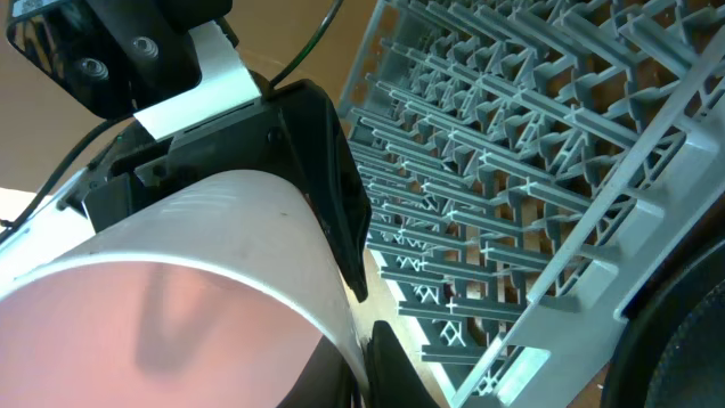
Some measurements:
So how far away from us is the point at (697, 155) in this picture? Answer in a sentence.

The point at (697, 155) appears at a camera distance of 19.2 centimeters.

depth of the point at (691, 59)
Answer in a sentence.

The image puts the point at (691, 59) at a depth of 22.6 centimeters.

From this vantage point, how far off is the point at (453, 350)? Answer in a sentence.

The camera sees the point at (453, 350) at a depth of 32.1 centimeters.

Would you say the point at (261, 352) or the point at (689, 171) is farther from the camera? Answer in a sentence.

As for the point at (261, 352) and the point at (689, 171), the farther away is the point at (689, 171).

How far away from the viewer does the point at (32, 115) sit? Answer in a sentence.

The z-distance from the camera to the point at (32, 115) is 65.1 centimeters.

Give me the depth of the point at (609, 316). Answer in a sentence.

Looking through the camera, the point at (609, 316) is about 23.6 centimeters away.

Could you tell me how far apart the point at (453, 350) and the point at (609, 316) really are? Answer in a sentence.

The 3D distance between the point at (453, 350) and the point at (609, 316) comes to 12.9 centimeters.

